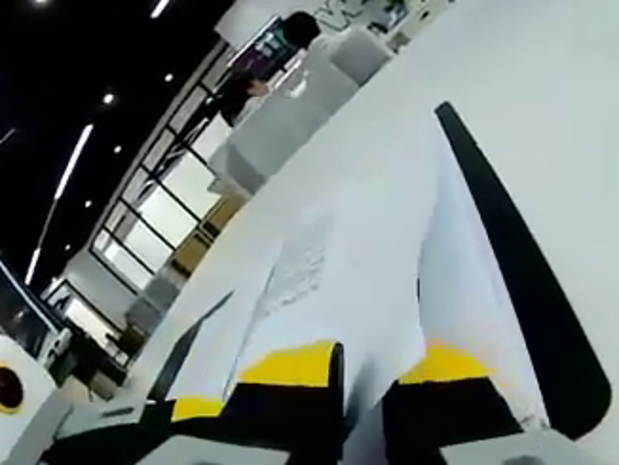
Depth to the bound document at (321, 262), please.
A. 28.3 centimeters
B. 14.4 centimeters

A. 28.3 centimeters

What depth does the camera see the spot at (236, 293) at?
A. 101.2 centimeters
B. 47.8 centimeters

B. 47.8 centimeters

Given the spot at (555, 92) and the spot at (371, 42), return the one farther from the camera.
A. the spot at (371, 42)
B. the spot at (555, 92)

A. the spot at (371, 42)

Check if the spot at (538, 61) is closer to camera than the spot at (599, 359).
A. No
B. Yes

A. No

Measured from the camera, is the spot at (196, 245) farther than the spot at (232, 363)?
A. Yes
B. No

A. Yes

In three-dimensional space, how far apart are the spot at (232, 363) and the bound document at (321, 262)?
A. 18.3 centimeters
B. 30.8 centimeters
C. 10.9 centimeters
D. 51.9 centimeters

C. 10.9 centimeters

